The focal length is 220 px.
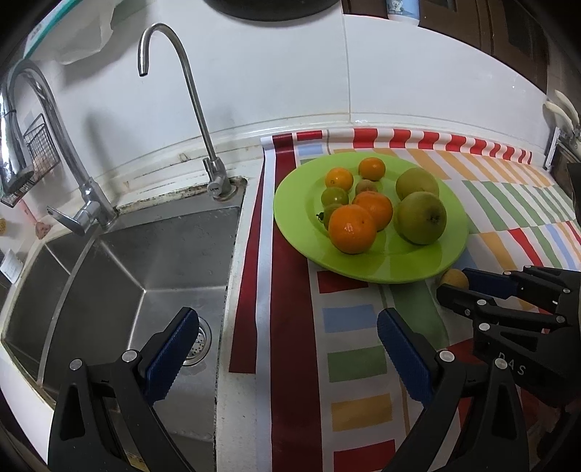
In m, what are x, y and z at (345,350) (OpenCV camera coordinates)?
(0.041, 0.074, 0.143)

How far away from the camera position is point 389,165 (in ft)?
0.91

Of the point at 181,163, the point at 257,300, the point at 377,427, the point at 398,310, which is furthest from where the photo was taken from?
the point at 181,163

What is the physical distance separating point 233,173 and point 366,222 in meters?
0.26

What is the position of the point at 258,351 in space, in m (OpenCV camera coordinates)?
(-0.022, 0.078, 0.153)

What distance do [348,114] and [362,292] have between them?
311 millimetres

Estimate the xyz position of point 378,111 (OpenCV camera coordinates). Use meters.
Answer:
(0.160, -0.239, 0.319)

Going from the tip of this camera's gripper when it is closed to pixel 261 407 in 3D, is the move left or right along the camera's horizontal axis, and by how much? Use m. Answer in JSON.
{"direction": "left", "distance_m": 0.018}

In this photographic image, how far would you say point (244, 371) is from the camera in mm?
144

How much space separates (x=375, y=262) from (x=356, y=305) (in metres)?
0.04

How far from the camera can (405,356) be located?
7.6 cm

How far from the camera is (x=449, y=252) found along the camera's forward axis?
0.17 meters

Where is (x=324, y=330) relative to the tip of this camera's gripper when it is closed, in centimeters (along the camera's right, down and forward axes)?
(2.8, 2.7, 2.5)

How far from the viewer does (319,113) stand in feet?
1.08

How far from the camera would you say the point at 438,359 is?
0.201ft

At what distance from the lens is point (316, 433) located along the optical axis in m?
0.11

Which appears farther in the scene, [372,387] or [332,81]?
[332,81]

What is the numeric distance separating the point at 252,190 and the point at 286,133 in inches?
4.72

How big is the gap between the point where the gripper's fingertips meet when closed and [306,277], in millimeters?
64

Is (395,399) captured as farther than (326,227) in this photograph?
No

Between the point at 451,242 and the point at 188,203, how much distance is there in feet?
1.19

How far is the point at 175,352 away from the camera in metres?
0.08

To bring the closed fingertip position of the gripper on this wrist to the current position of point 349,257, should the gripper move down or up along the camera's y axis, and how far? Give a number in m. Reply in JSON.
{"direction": "up", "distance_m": 0.026}

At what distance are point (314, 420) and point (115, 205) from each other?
1.683 ft

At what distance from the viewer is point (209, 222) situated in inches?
12.86

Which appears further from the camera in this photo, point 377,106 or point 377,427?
point 377,106

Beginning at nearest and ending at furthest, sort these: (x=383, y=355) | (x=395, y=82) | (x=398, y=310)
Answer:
1. (x=383, y=355)
2. (x=398, y=310)
3. (x=395, y=82)
